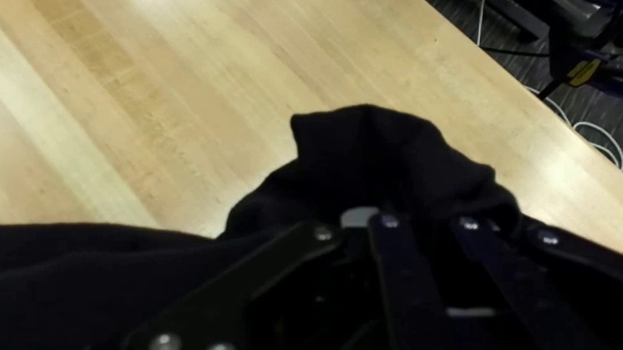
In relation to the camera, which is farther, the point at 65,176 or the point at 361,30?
the point at 361,30

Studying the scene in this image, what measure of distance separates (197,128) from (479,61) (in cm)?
21.1

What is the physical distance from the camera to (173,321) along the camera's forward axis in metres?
0.089

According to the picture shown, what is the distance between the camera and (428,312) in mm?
86

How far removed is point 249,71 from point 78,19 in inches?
4.77

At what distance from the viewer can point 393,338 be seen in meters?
0.077

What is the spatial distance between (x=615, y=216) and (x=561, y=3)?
0.326 metres

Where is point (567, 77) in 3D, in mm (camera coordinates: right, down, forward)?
(349, -133, 621)

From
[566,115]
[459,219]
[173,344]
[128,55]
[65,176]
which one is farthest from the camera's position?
[566,115]

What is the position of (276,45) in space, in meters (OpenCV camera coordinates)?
(-0.025, -0.093, 0.327)

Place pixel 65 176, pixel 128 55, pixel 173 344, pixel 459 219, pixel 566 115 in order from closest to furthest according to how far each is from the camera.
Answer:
pixel 173 344
pixel 459 219
pixel 65 176
pixel 128 55
pixel 566 115

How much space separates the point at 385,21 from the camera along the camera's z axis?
0.345m

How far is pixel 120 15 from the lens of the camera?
12.65 inches

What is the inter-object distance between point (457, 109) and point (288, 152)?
12.6 centimetres

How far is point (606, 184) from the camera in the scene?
0.316 m

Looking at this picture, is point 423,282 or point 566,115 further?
point 566,115

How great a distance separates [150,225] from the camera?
0.271 metres

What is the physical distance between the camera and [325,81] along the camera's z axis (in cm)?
32.1

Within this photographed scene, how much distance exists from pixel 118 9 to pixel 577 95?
171.7 cm

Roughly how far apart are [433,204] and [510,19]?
1.648m

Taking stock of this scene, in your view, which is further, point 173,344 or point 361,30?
point 361,30

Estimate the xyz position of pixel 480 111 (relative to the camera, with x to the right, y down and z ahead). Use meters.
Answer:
(0.119, -0.046, 0.326)

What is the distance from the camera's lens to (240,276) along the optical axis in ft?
0.338
